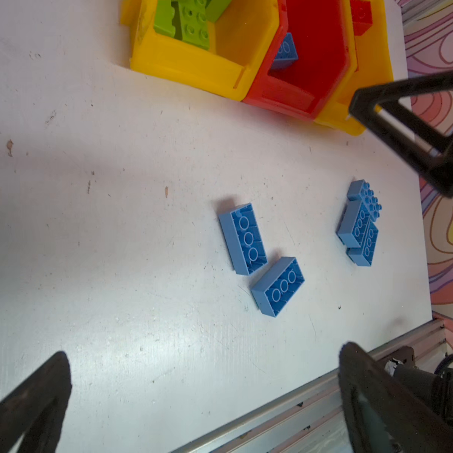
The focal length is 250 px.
What's the camera depth reading for the lime green lego near (165,29)? I need it in m. Answer: approximately 0.214 m
Determine the lateral and vertical displacement of the end effector required to align it with the lime green lego near (165,29) in the gripper frame. I need it in m. Answer: 0.019 m to the left; 0.128 m up
